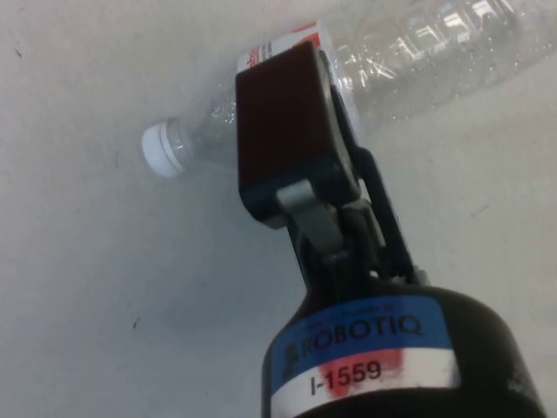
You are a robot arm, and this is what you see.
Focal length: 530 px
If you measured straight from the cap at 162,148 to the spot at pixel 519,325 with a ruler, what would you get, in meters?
Approximately 0.361 meters.

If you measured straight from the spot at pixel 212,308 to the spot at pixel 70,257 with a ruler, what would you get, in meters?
Approximately 0.123 meters.

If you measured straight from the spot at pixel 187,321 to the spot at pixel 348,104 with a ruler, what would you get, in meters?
Approximately 0.277 meters.

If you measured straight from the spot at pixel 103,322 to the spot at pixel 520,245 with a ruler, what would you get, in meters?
Approximately 0.352 meters.

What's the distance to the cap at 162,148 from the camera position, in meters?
0.302 meters from the camera.

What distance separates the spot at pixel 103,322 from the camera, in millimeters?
It's 465 millimeters away.

